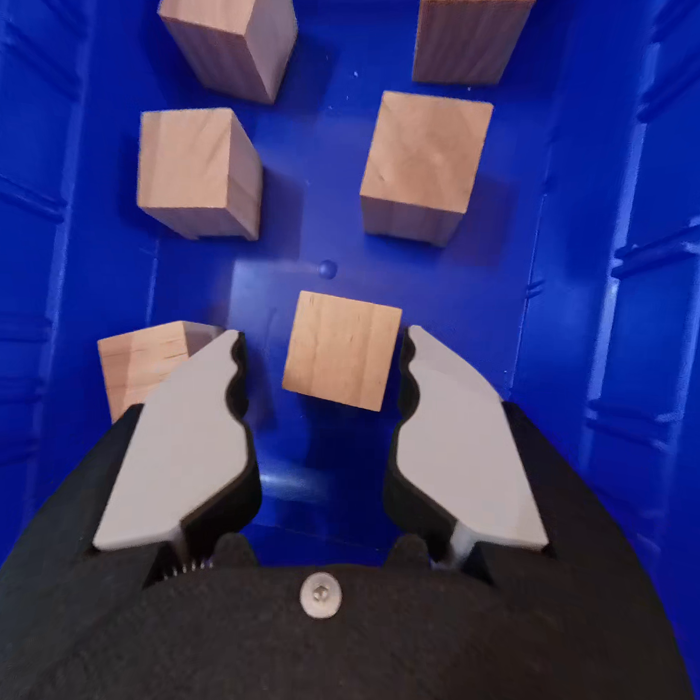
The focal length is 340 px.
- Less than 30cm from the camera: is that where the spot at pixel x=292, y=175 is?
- Yes
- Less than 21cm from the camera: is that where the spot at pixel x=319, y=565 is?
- Yes
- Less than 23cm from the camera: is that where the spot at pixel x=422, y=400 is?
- Yes
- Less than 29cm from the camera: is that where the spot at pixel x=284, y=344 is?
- Yes
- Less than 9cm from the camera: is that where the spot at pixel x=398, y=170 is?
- No
